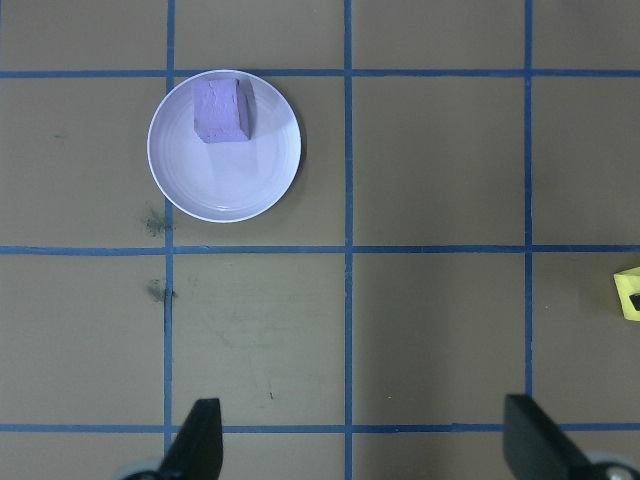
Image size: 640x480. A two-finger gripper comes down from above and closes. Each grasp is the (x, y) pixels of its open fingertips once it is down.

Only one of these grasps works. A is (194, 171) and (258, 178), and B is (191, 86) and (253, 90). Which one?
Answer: B

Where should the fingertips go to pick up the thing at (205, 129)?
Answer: [[192, 115], [252, 110]]

